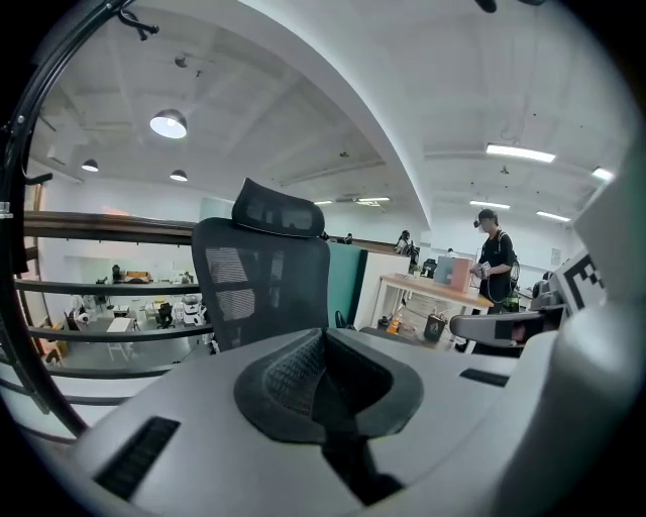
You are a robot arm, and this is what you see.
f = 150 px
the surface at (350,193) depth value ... 5.76 m
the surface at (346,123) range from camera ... 2.49 m
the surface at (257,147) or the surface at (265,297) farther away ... the surface at (257,147)
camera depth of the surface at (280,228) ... 0.49 m
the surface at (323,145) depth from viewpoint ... 3.34 m
